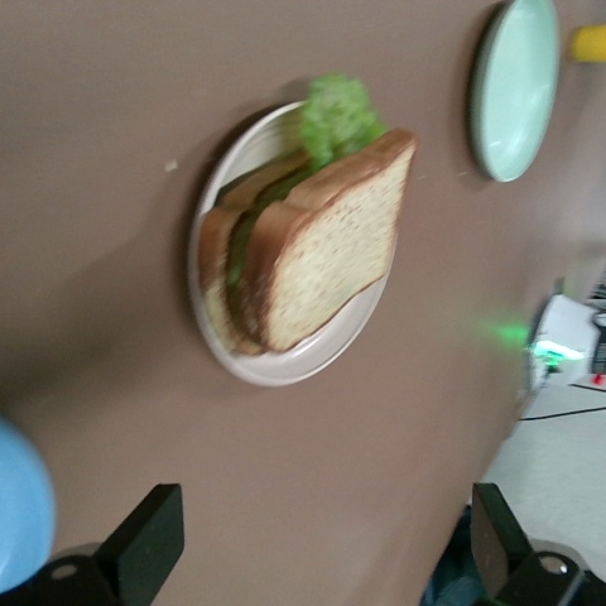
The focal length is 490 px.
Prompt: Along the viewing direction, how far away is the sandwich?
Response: 24.6 cm

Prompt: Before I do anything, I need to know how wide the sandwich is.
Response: 16.5 cm

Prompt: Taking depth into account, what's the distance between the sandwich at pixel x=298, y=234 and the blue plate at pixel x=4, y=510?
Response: 19.7 cm

